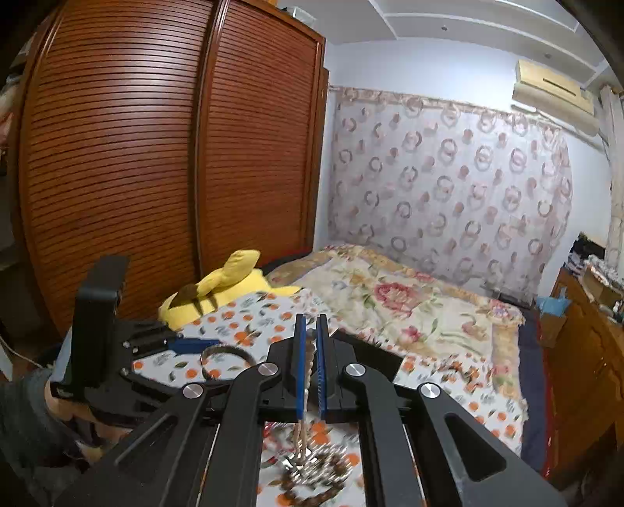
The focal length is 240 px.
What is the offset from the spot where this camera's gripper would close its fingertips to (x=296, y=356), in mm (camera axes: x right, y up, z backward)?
(-7, 0, 38)

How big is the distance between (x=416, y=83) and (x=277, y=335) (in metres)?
2.28

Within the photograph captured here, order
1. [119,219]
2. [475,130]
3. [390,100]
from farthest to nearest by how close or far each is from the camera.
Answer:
1. [390,100]
2. [475,130]
3. [119,219]

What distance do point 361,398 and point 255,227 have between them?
114.2 centimetres

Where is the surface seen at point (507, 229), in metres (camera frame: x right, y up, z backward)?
(1.621, 0.282, -1.474)

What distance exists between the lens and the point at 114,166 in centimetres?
53.7

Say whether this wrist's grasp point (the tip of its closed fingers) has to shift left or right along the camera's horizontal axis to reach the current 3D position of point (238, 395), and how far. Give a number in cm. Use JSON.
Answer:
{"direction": "left", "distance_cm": 2.4}

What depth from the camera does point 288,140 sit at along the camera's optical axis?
1.13m

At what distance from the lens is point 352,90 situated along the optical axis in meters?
1.87

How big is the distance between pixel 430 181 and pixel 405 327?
142.9 centimetres

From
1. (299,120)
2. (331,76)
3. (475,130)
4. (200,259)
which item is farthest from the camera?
(331,76)

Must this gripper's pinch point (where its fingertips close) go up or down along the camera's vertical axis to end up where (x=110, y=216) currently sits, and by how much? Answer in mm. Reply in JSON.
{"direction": "up", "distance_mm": 193}

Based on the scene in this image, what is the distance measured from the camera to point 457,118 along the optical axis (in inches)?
56.99

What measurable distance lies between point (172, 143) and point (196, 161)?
0.12 m

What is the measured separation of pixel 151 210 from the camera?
71.8 centimetres

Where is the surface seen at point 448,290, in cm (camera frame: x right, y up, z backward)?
(79.8, -15.9, -122.8)

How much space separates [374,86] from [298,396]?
8.120 feet

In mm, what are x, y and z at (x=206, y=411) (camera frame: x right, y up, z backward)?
(-34, -48, -62)

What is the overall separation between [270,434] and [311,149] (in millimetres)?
1359

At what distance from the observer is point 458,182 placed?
1639 millimetres

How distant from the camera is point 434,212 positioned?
1.84 metres

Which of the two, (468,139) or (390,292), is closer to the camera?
(390,292)

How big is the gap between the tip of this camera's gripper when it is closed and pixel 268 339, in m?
0.35

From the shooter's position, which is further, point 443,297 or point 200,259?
point 443,297

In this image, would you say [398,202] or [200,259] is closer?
[200,259]

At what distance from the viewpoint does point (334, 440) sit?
26.8cm

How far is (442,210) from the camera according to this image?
5.880 feet
